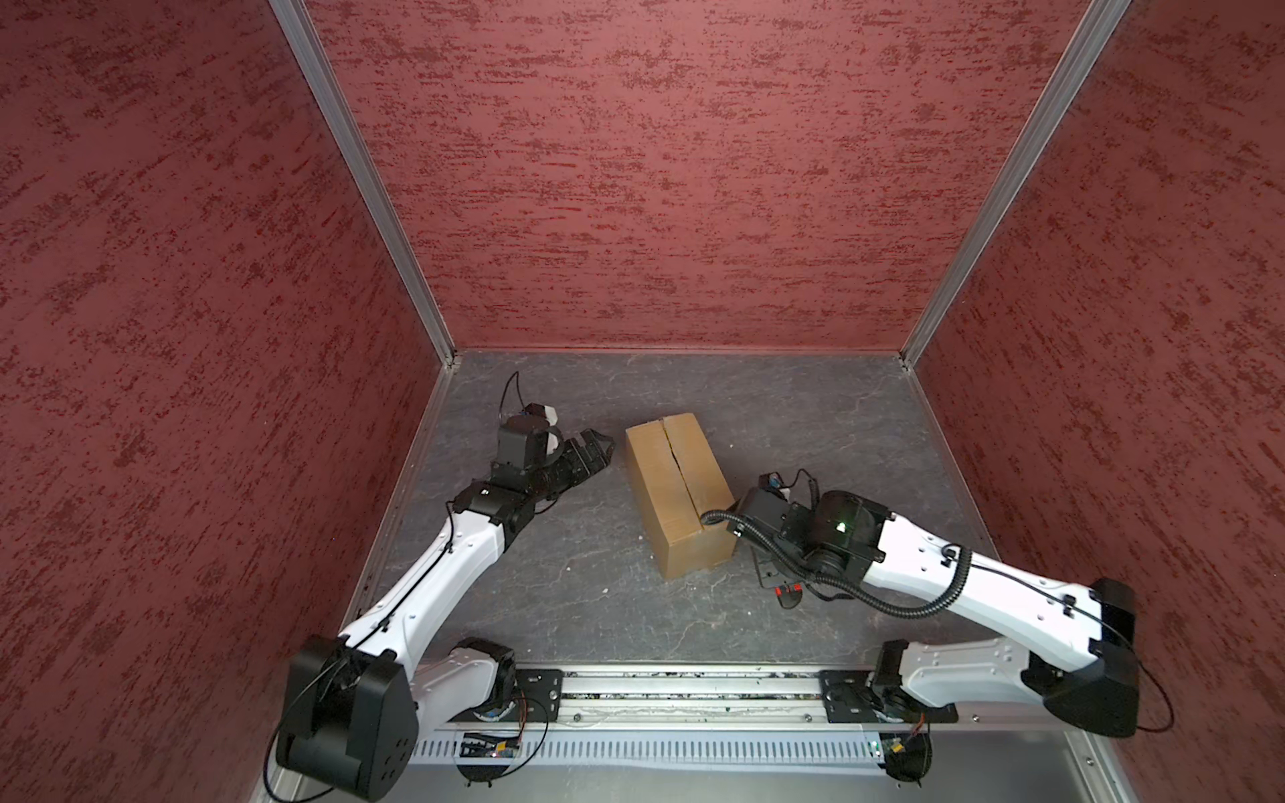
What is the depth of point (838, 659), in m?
0.798
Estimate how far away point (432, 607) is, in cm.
46.7
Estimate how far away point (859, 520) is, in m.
0.488
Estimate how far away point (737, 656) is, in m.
0.796
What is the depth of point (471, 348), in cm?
126.1
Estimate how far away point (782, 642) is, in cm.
81.0
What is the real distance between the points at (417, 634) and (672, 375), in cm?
84.3
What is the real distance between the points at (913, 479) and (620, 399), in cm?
65.6
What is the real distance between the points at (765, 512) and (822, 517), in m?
0.066
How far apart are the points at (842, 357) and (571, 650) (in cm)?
90.9
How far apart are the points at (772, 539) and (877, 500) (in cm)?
55.1
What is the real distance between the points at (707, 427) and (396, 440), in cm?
67.4
